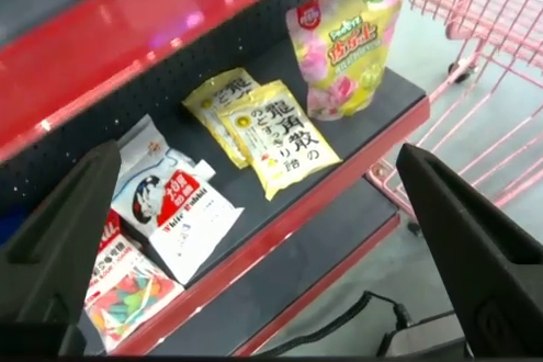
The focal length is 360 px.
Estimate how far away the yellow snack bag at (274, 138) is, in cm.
60.2
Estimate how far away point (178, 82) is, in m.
0.643
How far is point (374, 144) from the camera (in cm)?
59.3
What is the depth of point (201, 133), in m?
0.639
